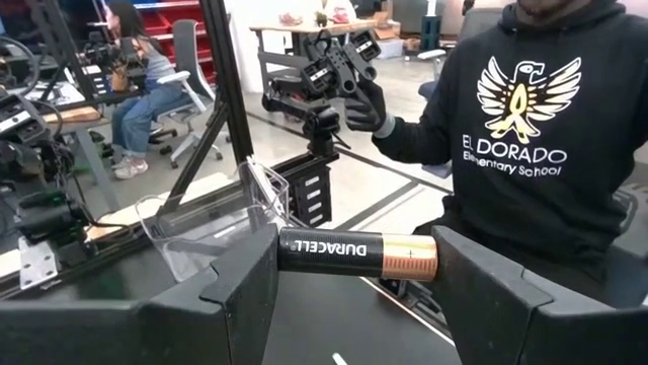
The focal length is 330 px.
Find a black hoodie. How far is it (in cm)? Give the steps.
Position in the image: (534, 118)
Endpoints: (481, 231), (549, 24)
Size in the image = √((549 − 481)² + (231 − 24)²) = 218 px
True size ≈ 45.7 cm
Distance = focal length × true size / size in the image = 330 × 45.7 / 218 = 69.2 cm
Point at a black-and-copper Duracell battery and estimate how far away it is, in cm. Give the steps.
Position in the image: (358, 253)
Endpoints: (356, 275), (359, 232)
Size in the image = √((359 − 356)² + (275 − 232)²) = 43 px
True size ≈ 1.3 cm
Distance = focal length × true size / size in the image = 330 × 1.3 / 43 = 10.0 cm
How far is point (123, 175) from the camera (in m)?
2.811
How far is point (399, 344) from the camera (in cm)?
48.2
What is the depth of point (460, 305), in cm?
8.4
